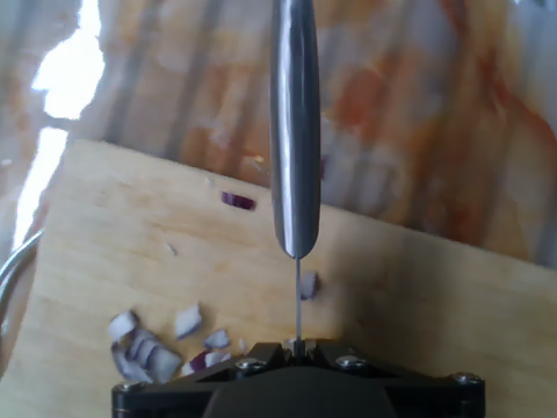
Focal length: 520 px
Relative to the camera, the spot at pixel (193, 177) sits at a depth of 12.5 inches.
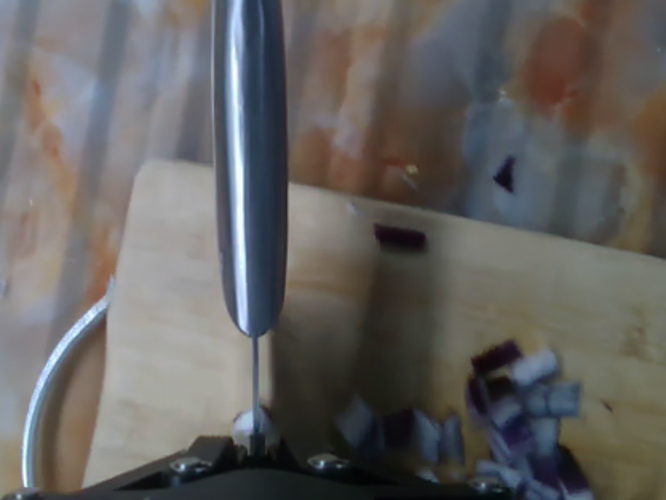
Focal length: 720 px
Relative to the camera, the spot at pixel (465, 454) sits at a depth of 11.2 inches.
